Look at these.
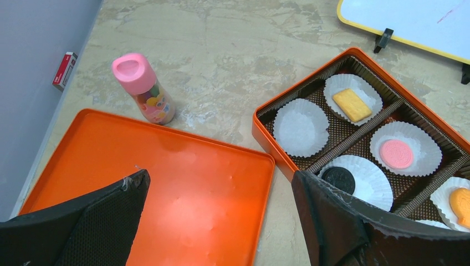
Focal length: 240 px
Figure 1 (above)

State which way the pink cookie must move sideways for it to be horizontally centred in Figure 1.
left

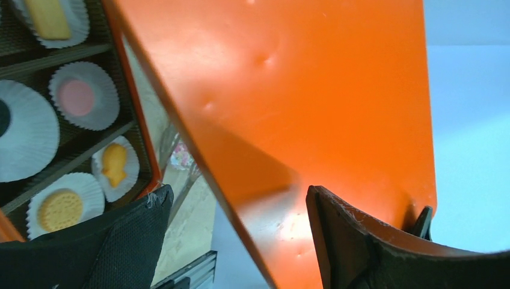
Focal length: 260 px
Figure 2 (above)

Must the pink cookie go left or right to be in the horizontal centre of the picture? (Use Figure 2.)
right

